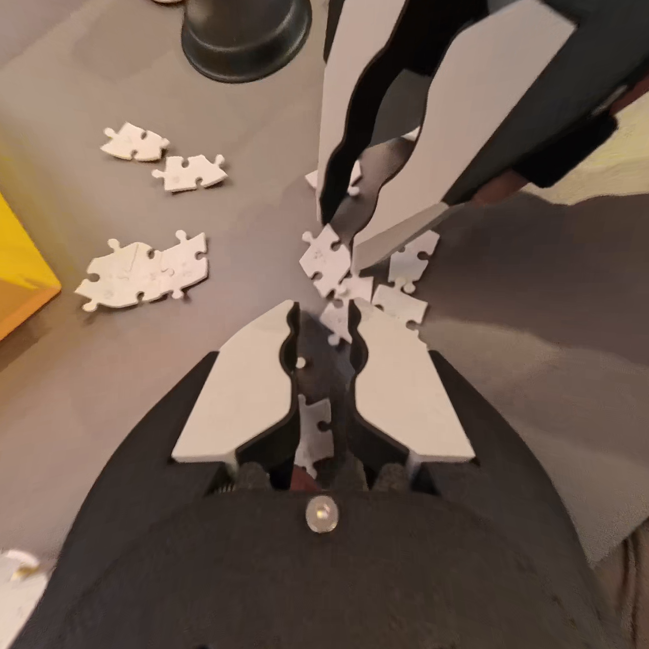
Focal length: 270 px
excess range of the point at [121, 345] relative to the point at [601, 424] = 30 millimeters
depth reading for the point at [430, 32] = 91 millimeters
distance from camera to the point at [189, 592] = 40 millimeters
